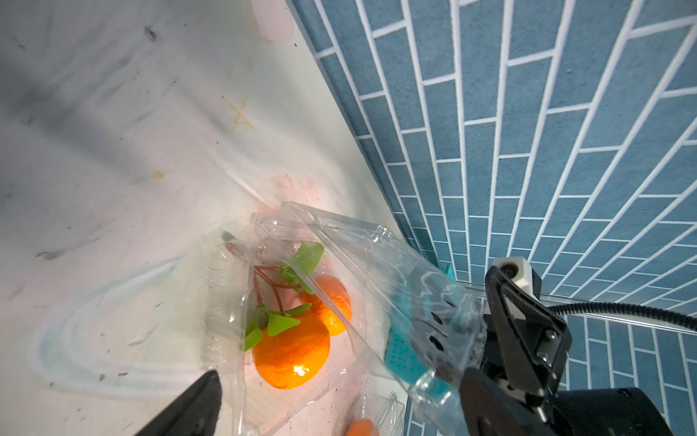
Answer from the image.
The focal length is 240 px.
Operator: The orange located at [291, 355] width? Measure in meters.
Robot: 0.039 m
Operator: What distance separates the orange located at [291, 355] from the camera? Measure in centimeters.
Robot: 17.7 cm
